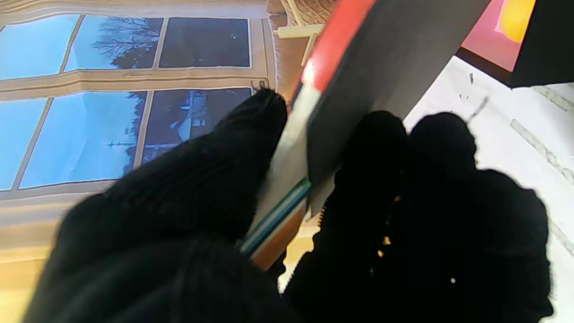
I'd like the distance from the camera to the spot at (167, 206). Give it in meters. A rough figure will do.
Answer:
roughly 0.06 m
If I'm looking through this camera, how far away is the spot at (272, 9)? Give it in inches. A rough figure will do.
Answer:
roughly 37 in
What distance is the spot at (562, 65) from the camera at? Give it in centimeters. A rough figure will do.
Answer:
roughly 19 cm
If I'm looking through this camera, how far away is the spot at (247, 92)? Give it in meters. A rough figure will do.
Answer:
roughly 0.74 m
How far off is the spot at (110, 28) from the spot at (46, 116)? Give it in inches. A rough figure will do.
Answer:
roughly 12 in
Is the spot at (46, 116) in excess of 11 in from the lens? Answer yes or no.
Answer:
yes
